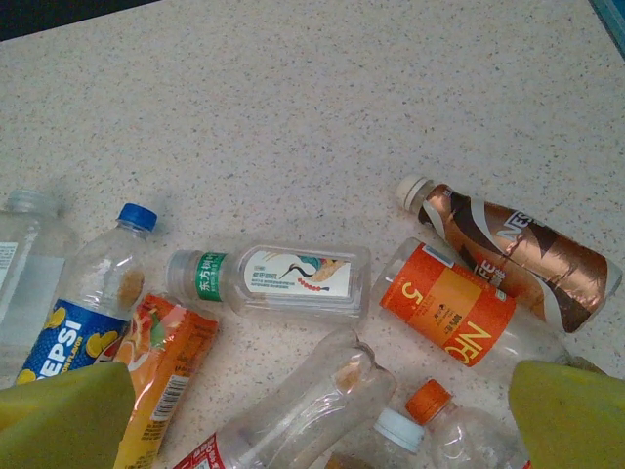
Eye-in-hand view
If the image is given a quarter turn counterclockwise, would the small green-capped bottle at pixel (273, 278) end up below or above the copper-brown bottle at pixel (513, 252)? Below
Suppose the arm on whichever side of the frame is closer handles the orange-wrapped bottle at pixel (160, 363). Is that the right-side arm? No
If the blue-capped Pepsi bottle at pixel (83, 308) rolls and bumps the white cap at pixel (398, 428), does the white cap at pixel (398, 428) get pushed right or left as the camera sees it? Right
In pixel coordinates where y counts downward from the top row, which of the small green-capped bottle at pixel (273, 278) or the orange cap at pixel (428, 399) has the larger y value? The orange cap
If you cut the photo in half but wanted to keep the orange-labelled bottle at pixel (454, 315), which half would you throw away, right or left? Left
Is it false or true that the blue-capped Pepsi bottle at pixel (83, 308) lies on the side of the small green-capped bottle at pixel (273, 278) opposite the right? True
